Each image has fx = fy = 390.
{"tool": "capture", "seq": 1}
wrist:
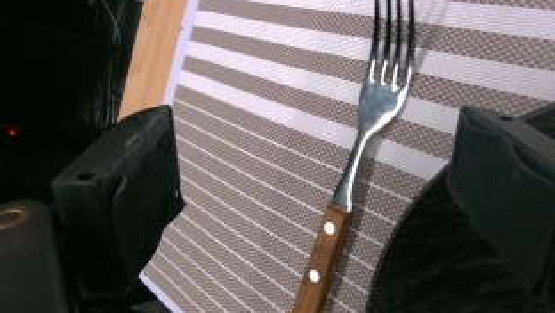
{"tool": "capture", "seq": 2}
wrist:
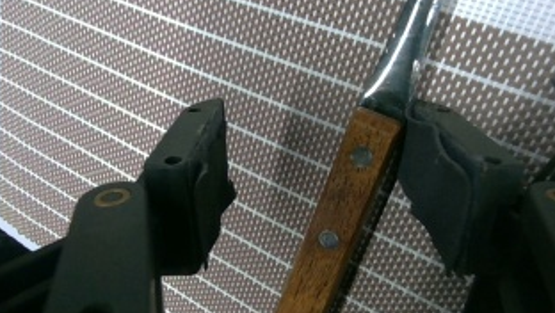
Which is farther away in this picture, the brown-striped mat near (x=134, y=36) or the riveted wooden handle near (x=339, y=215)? The brown-striped mat.
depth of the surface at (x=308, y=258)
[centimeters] 11.8cm.
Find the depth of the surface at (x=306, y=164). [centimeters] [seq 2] 12.1cm.
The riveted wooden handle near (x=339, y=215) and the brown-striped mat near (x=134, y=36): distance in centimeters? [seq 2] 9.6cm.
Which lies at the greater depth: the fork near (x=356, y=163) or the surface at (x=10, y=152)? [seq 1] The surface at (x=10, y=152).
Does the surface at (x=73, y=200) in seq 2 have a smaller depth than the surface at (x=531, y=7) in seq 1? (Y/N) N.
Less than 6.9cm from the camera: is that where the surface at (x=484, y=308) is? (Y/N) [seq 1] N.
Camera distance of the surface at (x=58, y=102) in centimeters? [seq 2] 16.7cm.
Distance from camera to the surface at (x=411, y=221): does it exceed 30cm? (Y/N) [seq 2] N.
